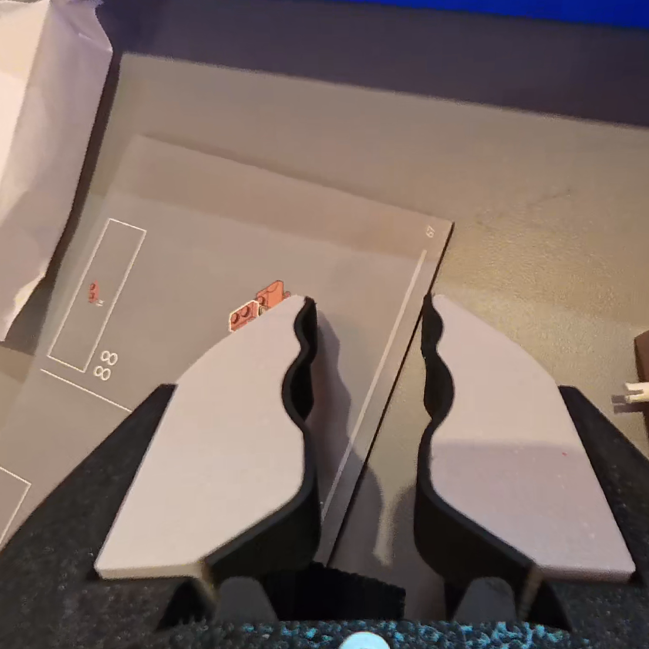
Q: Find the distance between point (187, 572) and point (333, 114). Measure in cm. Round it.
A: 15
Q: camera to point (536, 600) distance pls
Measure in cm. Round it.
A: 6
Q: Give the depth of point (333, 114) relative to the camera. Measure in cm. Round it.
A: 17
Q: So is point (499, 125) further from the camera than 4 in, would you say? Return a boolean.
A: True
